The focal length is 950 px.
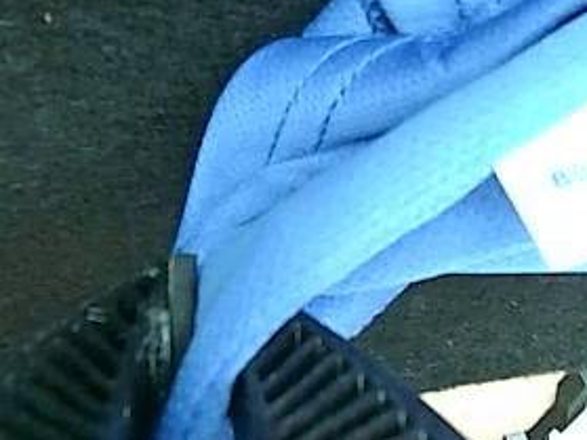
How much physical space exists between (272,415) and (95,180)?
71 millimetres

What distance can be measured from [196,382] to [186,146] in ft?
0.174

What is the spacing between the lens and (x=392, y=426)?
10.1 centimetres

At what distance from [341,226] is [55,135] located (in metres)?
0.062

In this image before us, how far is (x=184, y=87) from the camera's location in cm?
15.3

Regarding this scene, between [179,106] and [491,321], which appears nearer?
[179,106]

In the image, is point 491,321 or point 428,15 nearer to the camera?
point 428,15

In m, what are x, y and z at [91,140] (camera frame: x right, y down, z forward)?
(-0.033, -0.013, 0.157)

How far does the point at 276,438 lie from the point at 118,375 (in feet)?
0.065

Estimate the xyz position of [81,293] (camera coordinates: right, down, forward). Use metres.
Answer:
(-0.039, 0.014, 0.179)

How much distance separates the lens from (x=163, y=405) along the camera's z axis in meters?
0.122

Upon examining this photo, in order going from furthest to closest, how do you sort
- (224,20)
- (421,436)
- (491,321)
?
(491,321), (224,20), (421,436)

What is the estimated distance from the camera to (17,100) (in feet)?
0.493

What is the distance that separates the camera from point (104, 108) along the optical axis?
153mm

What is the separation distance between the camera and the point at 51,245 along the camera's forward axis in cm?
17.0

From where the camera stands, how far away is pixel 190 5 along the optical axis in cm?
14.3

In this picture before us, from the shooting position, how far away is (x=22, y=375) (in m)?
0.104
